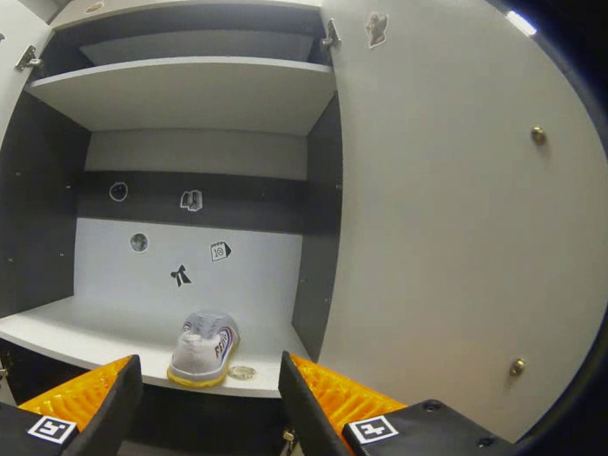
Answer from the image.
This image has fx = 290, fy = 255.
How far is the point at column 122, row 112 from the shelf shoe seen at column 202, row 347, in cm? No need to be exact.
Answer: 48 centimetres
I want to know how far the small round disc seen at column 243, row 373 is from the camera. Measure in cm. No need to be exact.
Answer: 30 centimetres
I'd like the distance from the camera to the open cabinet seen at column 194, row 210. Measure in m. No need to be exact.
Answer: 0.52 metres
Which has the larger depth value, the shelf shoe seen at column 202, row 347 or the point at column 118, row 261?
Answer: the point at column 118, row 261
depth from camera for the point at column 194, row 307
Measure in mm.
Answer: 503 millimetres
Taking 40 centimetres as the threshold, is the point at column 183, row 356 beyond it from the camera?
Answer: no
